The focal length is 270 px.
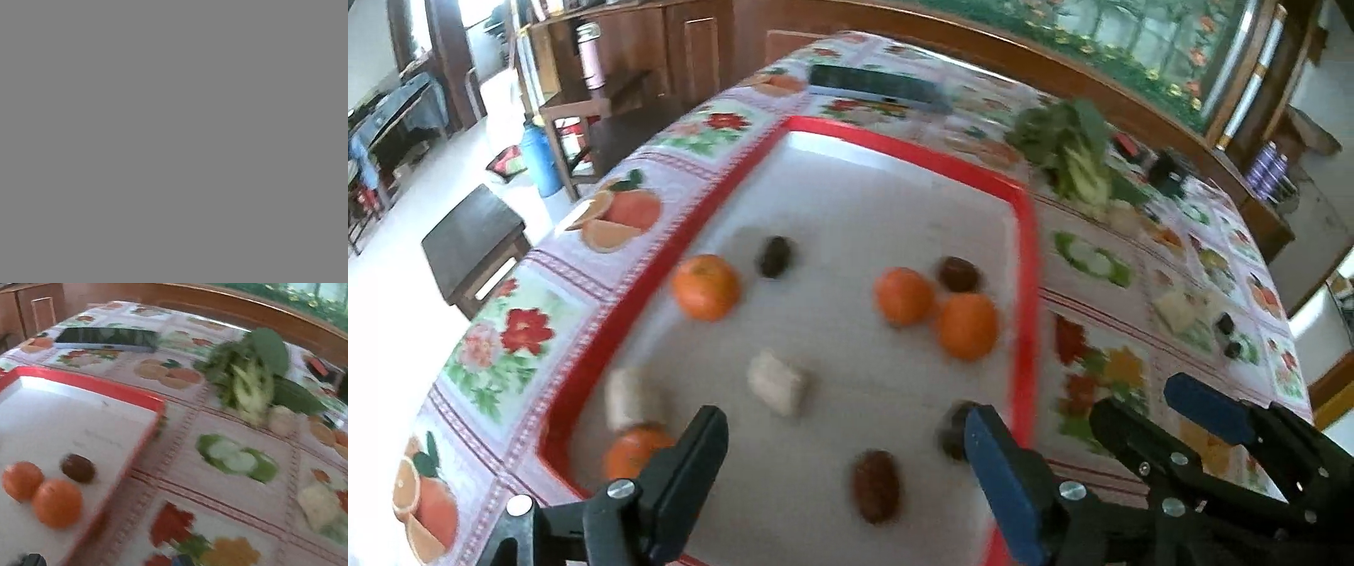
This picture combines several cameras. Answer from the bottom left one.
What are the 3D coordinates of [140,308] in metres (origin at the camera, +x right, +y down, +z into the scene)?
(-0.061, -0.270, 0.587)

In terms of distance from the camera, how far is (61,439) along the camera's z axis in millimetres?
245

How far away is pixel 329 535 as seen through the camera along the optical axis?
20.7cm

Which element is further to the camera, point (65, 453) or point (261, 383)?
point (261, 383)

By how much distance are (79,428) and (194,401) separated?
0.137m

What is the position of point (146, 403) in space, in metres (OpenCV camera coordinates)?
(-0.027, -0.021, 0.275)

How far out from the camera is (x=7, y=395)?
291 millimetres

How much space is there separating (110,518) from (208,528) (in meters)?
0.075

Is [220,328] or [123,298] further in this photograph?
[123,298]

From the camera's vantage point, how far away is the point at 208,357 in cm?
42.7

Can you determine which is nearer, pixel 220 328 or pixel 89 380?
pixel 89 380

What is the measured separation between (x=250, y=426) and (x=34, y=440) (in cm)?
23.0

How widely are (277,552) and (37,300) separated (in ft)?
4.860

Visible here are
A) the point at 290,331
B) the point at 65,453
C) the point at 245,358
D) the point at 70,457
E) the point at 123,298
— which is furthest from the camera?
the point at 123,298

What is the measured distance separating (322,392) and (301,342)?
31.74 inches

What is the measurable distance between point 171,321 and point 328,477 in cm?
40.6

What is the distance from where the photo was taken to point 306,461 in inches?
10.81

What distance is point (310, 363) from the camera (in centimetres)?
46.5

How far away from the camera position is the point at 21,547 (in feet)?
0.511

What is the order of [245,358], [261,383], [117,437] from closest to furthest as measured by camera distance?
[117,437], [261,383], [245,358]

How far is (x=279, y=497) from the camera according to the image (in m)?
0.230

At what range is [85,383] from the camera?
0.954 ft

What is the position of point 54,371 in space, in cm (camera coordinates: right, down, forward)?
(-13.5, -6.8, 29.5)
